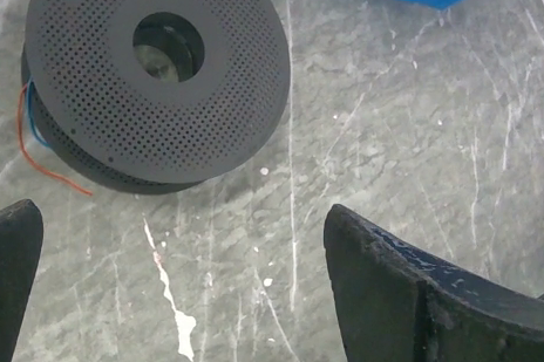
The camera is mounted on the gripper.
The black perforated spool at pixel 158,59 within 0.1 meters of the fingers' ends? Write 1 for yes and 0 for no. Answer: 0
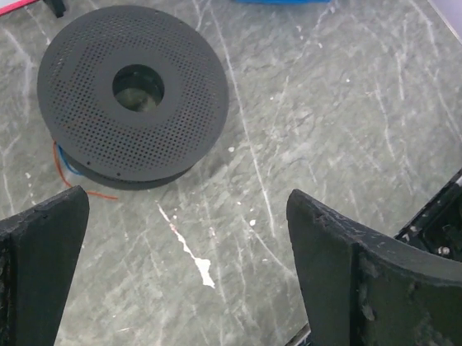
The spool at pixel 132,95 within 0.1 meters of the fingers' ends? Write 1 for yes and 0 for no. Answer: 0
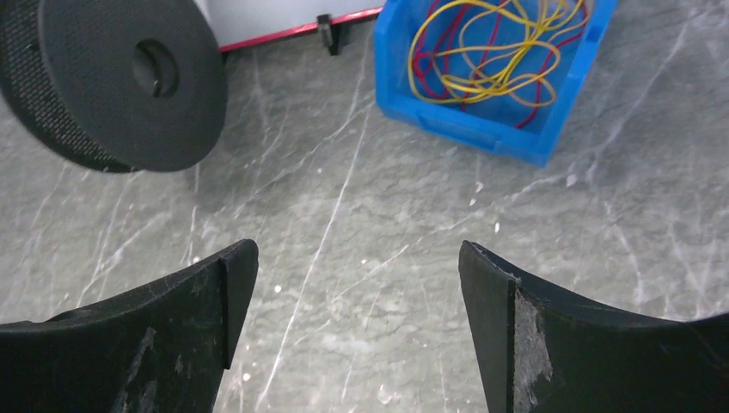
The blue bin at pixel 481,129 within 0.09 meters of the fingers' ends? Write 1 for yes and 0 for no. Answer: 0
